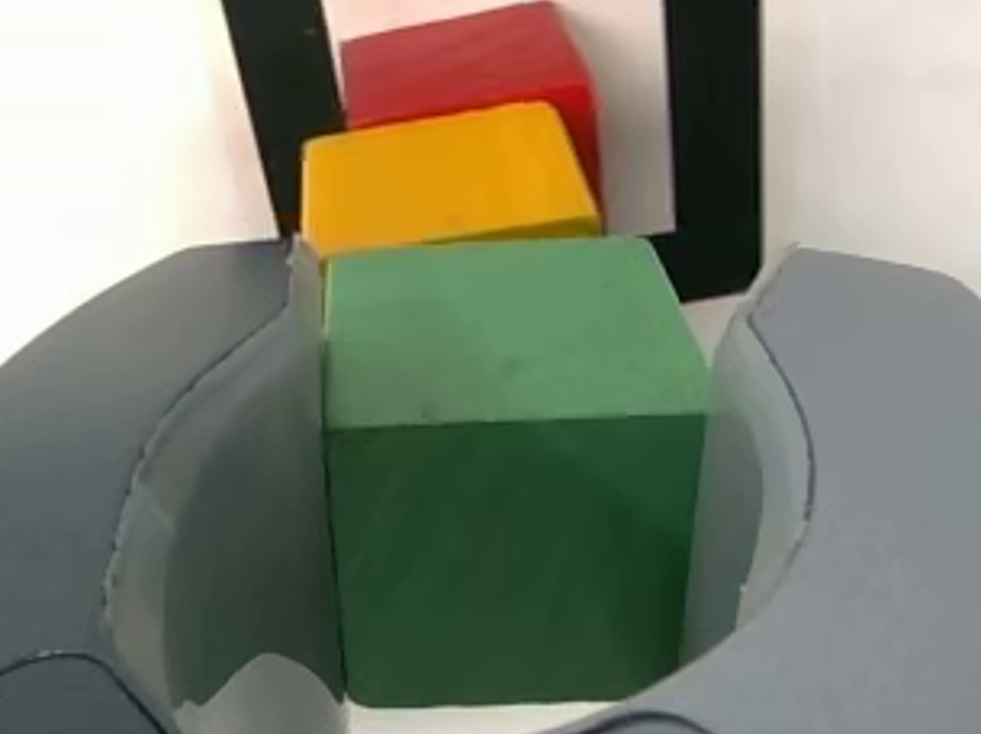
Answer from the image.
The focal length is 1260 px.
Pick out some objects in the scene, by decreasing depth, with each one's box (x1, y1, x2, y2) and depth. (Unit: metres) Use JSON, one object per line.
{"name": "red block", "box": [341, 0, 605, 209], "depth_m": 0.214}
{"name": "yellow block", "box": [302, 103, 601, 258], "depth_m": 0.183}

